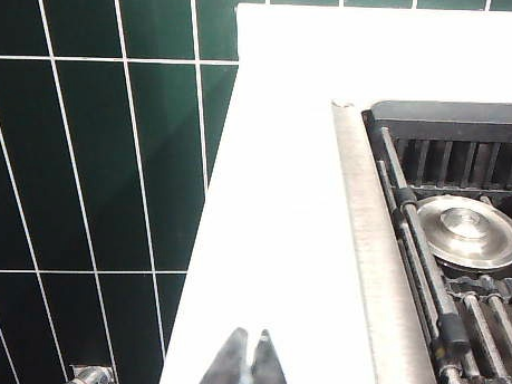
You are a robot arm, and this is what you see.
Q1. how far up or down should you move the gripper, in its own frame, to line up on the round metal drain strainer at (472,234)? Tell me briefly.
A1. You'd move 162 mm down.

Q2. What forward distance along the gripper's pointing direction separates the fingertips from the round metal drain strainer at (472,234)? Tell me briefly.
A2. I'd say 234 mm.

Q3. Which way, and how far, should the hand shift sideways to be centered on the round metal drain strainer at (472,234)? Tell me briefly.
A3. Around 134 mm right.

